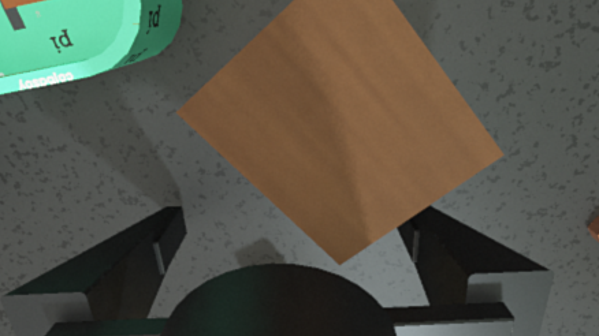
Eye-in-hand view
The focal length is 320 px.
Q1. From the tips of the fingers, how far is it to the block at (342, 114)?
A1. Approximately 9.5 centimeters.

Q2. Approach-axis distance from fingertips to pixel (246, 206), please.
A2. Roughly 0.5 centimeters ahead of the tips.

Q3. How big is the gap between the gripper tips and pixel (36, 212)?
A3. Around 12.4 centimeters to pixel (36, 212).

Q4. Which way to pixel (246, 206) from the tool tip, left or right?
A4. Left for pixel (246, 206).

Q5. In gripper coordinates, how is pixel (178, 279) offset from the fingertips?
A5. It's 6.1 centimeters left, 4.4 centimeters down and 0.7 centimeters forward.

